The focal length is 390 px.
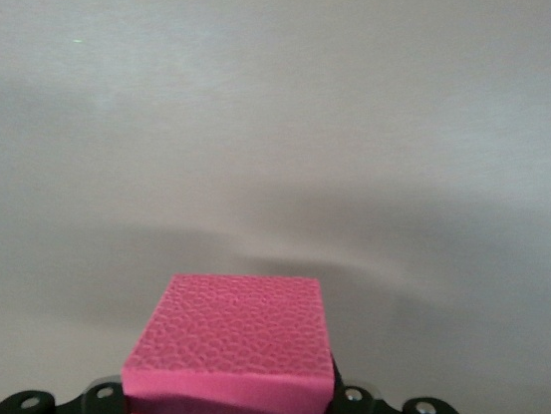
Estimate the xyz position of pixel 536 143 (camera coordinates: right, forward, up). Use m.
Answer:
(0.148, 0.223, 0.036)

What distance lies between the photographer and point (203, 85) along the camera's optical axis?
220 millimetres

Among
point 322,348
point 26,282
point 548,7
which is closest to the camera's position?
point 322,348

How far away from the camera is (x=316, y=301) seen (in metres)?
0.144

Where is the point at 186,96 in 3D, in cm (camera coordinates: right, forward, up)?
(-5.1, 22.1, 6.3)

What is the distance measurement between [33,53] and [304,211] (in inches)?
7.08

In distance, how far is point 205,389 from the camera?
106 mm

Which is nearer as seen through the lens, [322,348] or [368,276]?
[322,348]

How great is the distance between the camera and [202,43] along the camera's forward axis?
216 millimetres

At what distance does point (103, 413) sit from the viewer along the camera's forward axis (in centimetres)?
9.9

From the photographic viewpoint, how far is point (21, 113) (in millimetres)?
224

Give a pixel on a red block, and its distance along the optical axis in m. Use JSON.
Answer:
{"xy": [232, 342], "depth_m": 0.117}

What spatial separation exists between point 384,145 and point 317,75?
55 millimetres

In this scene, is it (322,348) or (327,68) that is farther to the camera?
(327,68)

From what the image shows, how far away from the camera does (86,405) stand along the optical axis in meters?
0.103

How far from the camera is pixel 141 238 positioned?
23.7 centimetres

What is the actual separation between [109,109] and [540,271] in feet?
0.906

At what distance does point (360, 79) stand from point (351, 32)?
0.025m
